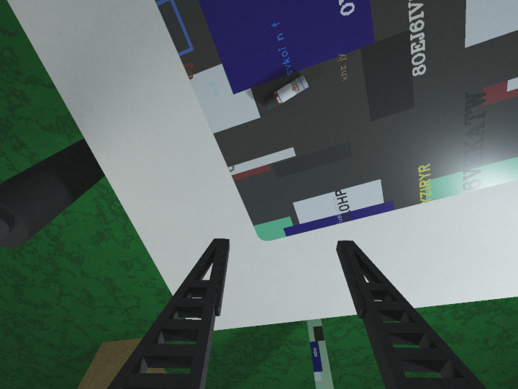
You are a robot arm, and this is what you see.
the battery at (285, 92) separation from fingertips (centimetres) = 23
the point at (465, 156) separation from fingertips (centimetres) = 35
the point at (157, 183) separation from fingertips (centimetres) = 31
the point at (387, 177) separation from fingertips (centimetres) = 30
